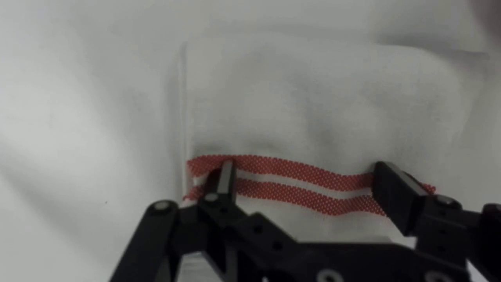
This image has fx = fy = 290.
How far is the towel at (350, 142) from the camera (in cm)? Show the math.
Real size: about 15.5 cm
Edges: (179, 126), (451, 152)
Apparent size = sqrt((451 - 179)^2 + (152 - 126)^2) = 273 px
Depth = focal length * real size / apparent size = 290 * 15.5 / 273 = 16.5 cm
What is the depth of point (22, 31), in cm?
14.6
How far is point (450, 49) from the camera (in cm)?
15.5
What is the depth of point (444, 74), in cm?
14.9
